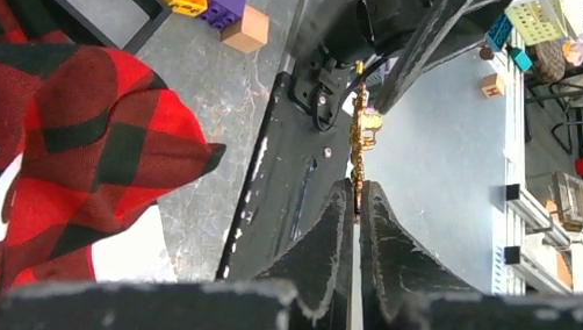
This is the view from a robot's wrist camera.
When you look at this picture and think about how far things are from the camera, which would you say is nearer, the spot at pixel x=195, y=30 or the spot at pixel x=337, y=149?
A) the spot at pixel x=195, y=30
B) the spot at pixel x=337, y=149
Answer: A
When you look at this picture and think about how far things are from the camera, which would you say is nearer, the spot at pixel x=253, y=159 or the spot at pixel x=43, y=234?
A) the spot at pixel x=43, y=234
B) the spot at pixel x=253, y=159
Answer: A
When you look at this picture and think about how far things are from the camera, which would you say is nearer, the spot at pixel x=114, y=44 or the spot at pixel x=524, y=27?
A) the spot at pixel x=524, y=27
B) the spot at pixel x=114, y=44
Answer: B
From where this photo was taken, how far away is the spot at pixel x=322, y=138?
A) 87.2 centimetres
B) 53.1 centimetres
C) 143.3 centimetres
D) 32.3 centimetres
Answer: B
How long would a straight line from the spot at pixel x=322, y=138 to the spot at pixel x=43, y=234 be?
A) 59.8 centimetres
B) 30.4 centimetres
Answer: B
